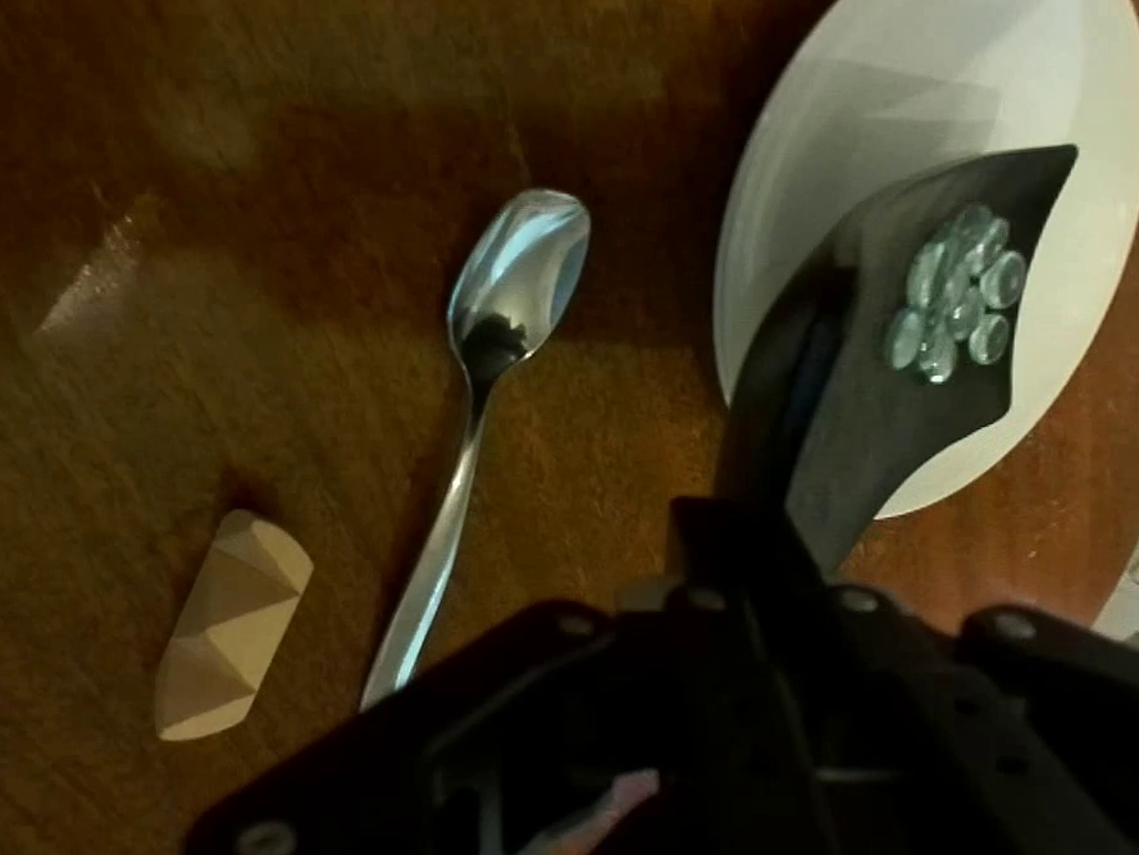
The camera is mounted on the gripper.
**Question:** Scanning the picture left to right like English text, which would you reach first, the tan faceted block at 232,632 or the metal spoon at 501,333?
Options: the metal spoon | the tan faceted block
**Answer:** the tan faceted block

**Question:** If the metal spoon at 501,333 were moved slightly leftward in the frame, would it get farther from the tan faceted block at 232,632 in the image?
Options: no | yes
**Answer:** no

